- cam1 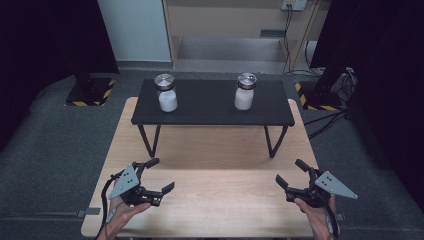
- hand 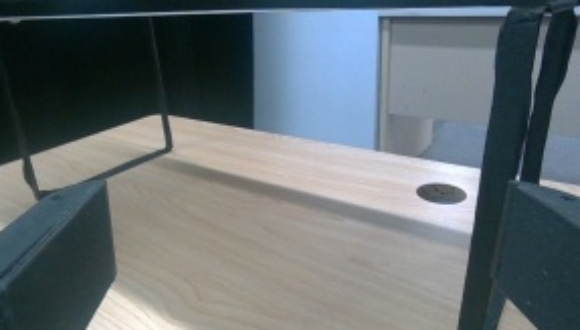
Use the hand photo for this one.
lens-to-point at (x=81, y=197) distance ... 82 mm
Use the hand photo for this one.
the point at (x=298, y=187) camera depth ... 596 mm
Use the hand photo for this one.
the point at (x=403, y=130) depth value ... 1927 mm
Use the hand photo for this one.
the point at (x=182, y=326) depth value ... 350 mm
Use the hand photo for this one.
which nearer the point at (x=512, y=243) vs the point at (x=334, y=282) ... the point at (x=512, y=243)
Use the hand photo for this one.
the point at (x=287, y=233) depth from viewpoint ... 483 mm
